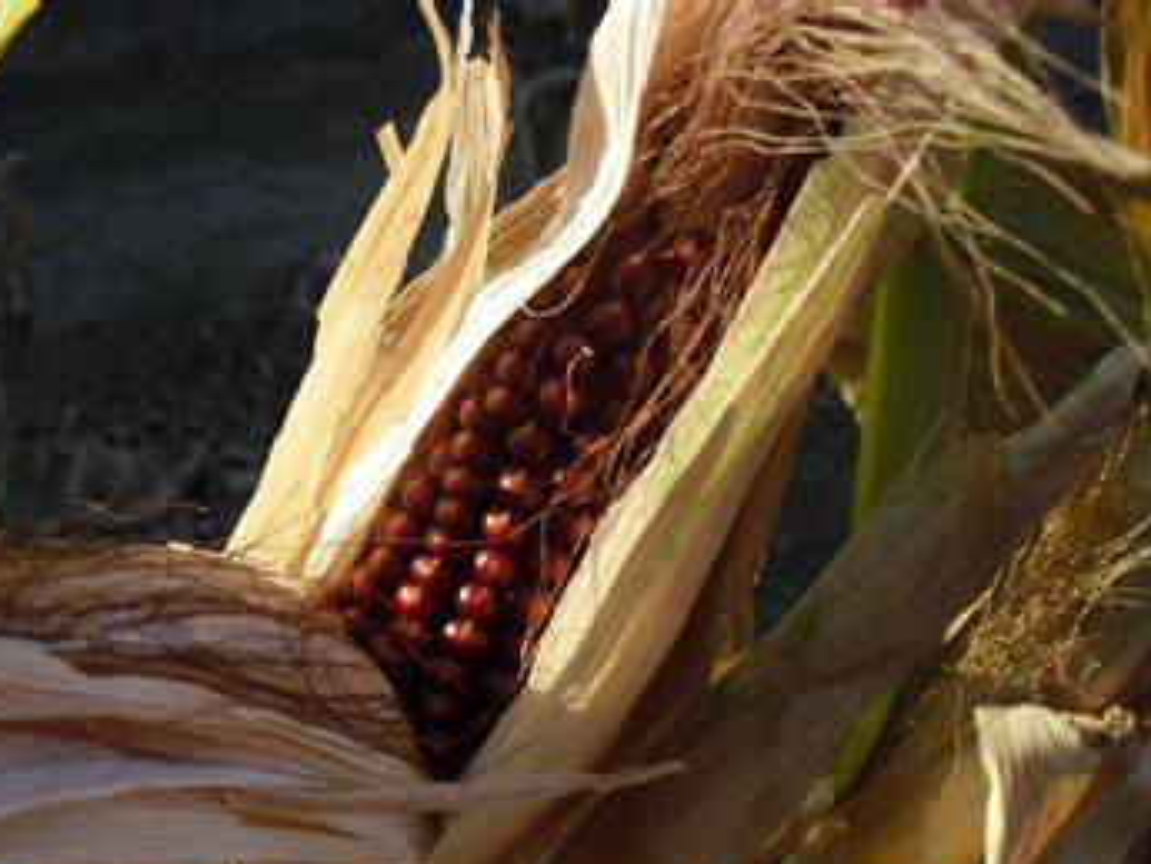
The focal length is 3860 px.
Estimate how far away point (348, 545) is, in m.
0.753
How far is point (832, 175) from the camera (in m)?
0.727
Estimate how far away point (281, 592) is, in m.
0.749
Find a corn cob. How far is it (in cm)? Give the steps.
Position in the image: (522, 475)
Opposite edges: (402, 702), (668, 215)
Size in pixels = √((668 − 402)² + (702 − 215)²) = 555 px
Physical size ≈ 10.7 cm
Depth = focal length × physical size ÷ size in pixels = 3860 × 10.7 ÷ 555 = 74.4 cm
